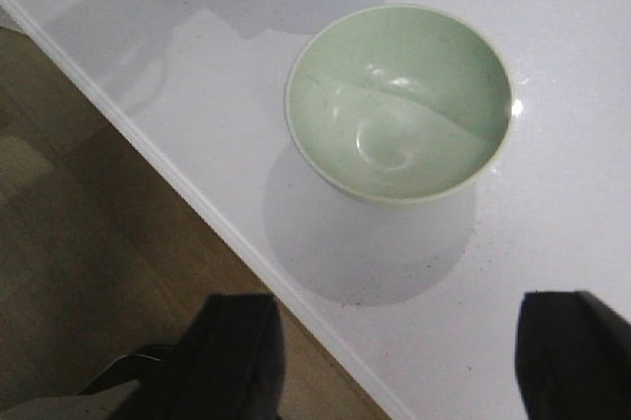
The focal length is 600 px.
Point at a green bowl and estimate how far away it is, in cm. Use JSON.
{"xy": [398, 94], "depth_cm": 39.6}
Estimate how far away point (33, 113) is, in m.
1.381
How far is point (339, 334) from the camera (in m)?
0.354
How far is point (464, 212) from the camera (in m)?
0.383
